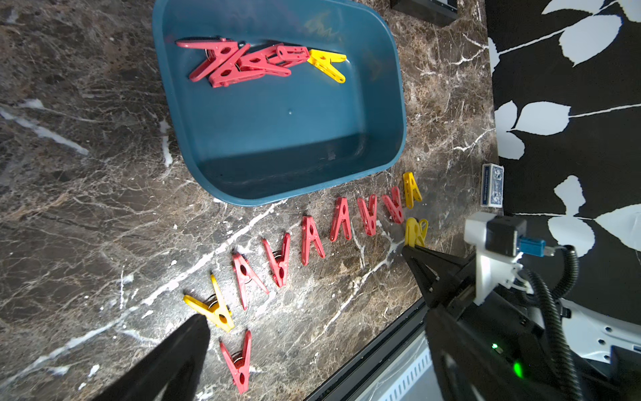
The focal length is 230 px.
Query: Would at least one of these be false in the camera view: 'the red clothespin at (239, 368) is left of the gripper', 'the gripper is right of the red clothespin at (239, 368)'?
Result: no
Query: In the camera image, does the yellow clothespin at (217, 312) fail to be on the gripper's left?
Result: no
